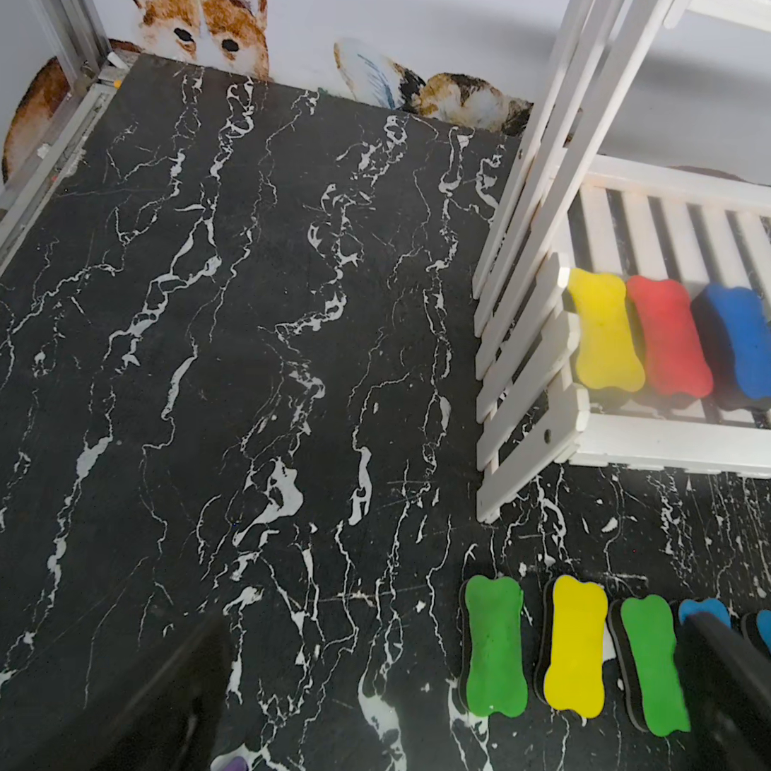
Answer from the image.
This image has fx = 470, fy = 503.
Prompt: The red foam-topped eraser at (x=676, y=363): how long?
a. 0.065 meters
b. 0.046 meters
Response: a.

